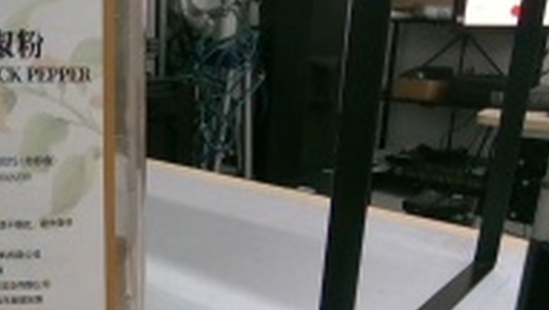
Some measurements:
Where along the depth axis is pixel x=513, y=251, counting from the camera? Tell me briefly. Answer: Along the camera's viewing axis, pixel x=513, y=251 is 42 cm out.
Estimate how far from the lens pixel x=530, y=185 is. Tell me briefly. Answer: The camera is separated from pixel x=530, y=185 by 247 cm.
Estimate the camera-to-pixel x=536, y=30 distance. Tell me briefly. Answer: The distance from the camera to pixel x=536, y=30 is 36 cm.
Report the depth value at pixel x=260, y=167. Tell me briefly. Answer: From where the picture was taken, pixel x=260, y=167 is about 268 cm away.
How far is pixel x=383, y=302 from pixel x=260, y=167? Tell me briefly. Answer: The Euclidean distance from pixel x=383, y=302 to pixel x=260, y=167 measures 236 cm.
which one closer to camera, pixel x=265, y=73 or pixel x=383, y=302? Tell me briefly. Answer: Between pixel x=265, y=73 and pixel x=383, y=302, the one closer to the camera is pixel x=383, y=302.
